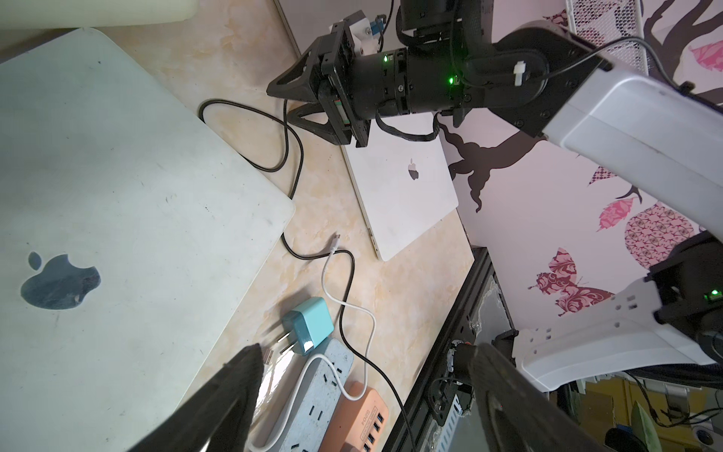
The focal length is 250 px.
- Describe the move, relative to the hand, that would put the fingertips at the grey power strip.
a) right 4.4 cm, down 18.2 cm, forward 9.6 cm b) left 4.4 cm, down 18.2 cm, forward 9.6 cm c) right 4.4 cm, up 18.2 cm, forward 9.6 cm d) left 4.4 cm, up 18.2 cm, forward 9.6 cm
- b
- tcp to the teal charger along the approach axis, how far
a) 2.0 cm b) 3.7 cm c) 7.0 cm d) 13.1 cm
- d
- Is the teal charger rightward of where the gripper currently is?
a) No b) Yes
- a
